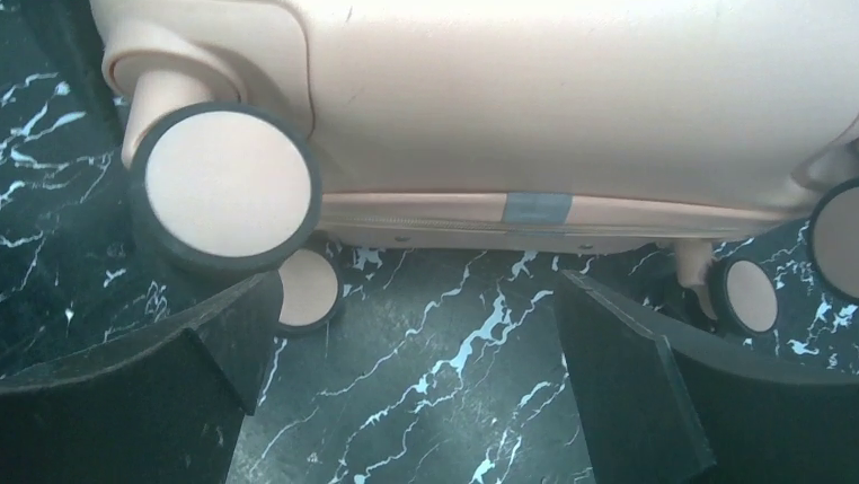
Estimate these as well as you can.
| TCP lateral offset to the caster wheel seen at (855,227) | right: 18 centimetres |
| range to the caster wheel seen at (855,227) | 20 centimetres |
